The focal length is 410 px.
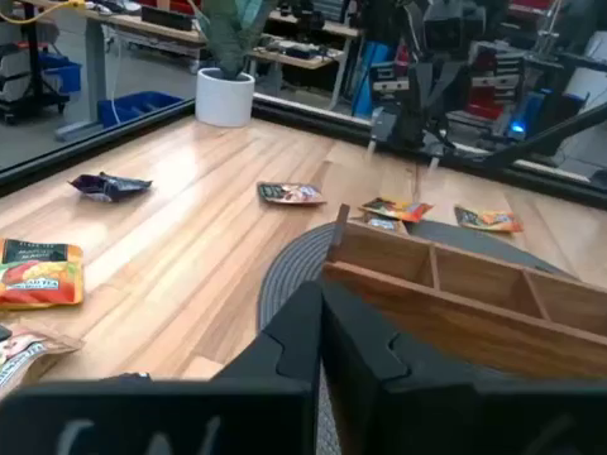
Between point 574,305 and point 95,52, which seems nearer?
point 574,305

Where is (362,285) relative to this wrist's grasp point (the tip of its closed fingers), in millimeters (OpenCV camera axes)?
(37, 22, 189)

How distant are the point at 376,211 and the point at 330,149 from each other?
0.716ft

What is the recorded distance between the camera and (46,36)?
2681 millimetres

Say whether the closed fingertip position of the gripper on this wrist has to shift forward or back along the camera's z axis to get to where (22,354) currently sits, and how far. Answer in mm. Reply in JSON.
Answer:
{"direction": "forward", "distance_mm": 116}

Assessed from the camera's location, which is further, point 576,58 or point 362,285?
point 576,58

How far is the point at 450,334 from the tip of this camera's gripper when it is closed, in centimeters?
22.8

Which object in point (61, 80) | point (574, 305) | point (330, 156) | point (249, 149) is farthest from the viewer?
point (61, 80)

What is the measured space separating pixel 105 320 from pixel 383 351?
0.844 feet

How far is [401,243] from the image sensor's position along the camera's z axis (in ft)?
1.151

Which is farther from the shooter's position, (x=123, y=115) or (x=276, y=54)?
(x=123, y=115)

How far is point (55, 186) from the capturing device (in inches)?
16.12

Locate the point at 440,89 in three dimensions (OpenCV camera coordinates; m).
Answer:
(0.169, -0.171, 0.515)

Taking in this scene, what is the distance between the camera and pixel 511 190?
67.5cm

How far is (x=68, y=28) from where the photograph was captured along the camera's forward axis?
133.27 inches

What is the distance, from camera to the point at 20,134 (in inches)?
97.81

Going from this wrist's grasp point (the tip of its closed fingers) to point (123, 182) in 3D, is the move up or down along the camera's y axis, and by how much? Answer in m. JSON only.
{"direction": "up", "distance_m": 0.068}

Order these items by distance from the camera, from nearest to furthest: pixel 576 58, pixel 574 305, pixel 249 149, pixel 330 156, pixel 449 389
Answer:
pixel 449 389 → pixel 574 305 → pixel 249 149 → pixel 330 156 → pixel 576 58

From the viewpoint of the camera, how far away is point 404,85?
1.805ft

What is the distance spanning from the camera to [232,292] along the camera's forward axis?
1.066ft

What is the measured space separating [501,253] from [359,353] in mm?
453

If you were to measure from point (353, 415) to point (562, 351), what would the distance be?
0.916ft

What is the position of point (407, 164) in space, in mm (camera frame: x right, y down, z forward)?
(171, -103, 685)

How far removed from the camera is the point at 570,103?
3569mm

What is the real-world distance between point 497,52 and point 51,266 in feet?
1.710

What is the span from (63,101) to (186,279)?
10.726 feet

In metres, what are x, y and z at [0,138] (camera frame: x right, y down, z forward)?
(-1.836, -0.541, 2.375)
